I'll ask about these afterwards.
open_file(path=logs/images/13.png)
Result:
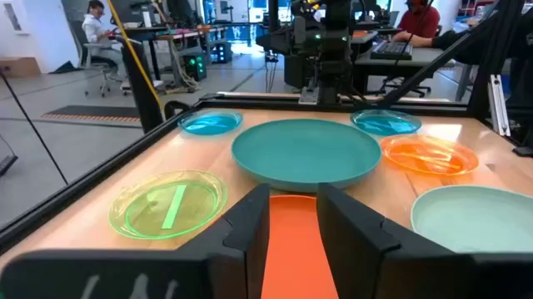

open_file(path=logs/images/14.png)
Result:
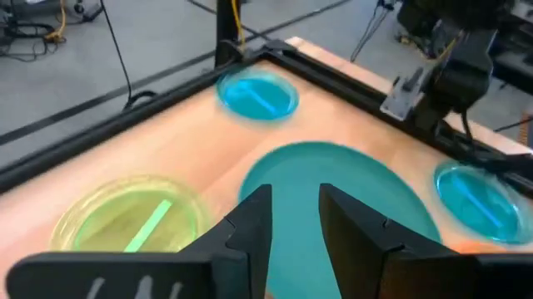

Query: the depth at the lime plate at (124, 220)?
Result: 30.7 centimetres
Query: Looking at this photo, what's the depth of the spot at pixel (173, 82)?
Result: 195.0 centimetres
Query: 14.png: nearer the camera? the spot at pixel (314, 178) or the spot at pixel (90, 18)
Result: The spot at pixel (314, 178)
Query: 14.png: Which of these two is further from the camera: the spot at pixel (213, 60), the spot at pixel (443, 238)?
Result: The spot at pixel (213, 60)
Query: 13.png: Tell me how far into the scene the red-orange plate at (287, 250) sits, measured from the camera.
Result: 30.4 centimetres
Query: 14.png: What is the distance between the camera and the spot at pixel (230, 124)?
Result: 45.6 centimetres
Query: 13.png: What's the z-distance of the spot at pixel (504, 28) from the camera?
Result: 58.9 centimetres
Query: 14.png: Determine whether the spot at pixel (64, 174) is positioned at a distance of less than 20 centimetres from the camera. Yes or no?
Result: No
